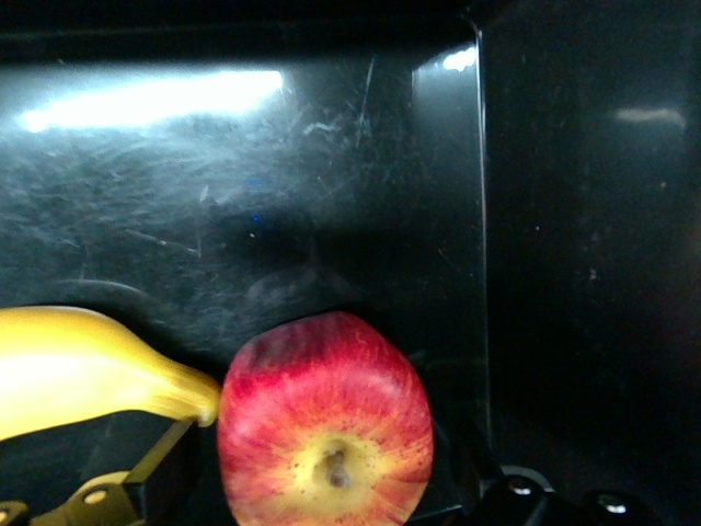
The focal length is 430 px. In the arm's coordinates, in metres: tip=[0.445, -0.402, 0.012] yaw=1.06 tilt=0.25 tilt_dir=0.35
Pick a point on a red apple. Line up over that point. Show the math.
Red apple: at (324, 438)
Going straight down, the gripper lands at: (321, 403)
Gap right in the image ≈ -0.005 m
Gap up in the image ≈ 0.027 m, ignoring height (the point only appears below the landing spot because of the viewpoint)
Image right, in the arm's axes = (cos(yaw), sin(yaw)) = (cos(1.06), sin(1.06)) = (0.489, 0.872)
Image up, in the arm's axes = (-sin(yaw), cos(yaw)) = (-0.872, 0.489)
Move = gap right * image right + gap up * image up = -0.005 * (0.489, 0.872) + 0.027 * (-0.872, 0.489) = (-0.026, 0.009) m
New position = tip + move = (0.445, -0.402) + (-0.026, 0.009) = (0.419, -0.393) m
Length of the move = sqrt((-0.026)^2 + 0.009^2) = 0.028 m
Lined up to begin with (within 0.02 m)? 0.028 >= 0.02, so no
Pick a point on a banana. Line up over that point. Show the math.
Banana: at (73, 366)
Going straight down, the gripper lands at: (321, 403)
Gap right in the image ≈ -0.078 m
Gap up in the image ≈ 0.041 m
Image right, in the arm's axes = (cos(yaw), sin(yaw)) = (cos(1.06), sin(1.06)) = (0.489, 0.872)
Image up, in the arm's axes = (-sin(yaw), cos(yaw)) = (-0.872, 0.489)
Move = gap right * image right + gap up * image up = -0.078 * (0.489, 0.872) + 0.041 * (-0.872, 0.489) = (-0.074, -0.048) m
New position = tip + move = (0.445, -0.402) + (-0.074, -0.048) = (0.371, -0.450) m
Length of the move = sqrt((-0.074)^2 + (-0.048)^2) = 0.088 m
Lined up to begin with (within 0.02 m)? 0.088 >= 0.02, so no
